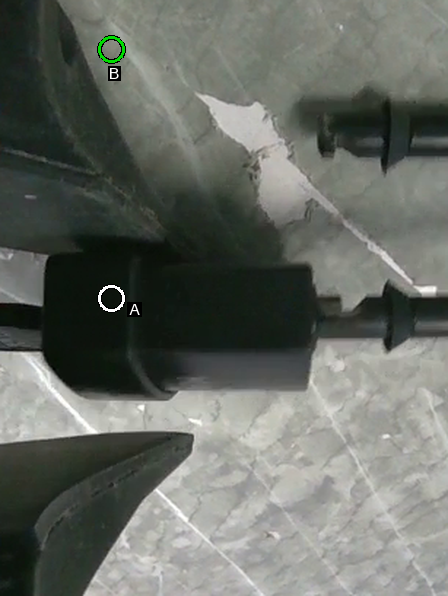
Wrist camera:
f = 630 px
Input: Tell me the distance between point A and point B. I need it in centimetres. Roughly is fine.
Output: Best guess: 5cm.
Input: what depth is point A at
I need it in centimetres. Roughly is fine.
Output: About 12cm from the camera.
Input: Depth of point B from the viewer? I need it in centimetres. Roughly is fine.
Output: 13cm from the camera.
